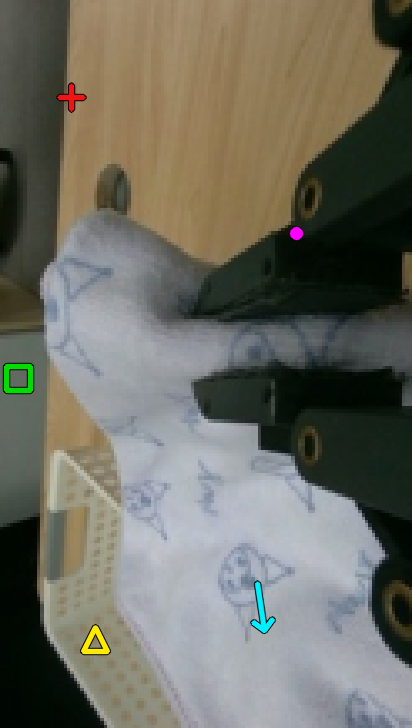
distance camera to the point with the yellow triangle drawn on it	42.1 cm
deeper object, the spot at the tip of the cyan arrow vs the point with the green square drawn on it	the point with the green square drawn on it
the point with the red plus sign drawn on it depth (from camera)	41.6 cm
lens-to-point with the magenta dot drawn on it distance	7.4 cm
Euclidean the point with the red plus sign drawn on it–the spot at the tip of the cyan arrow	43.8 cm
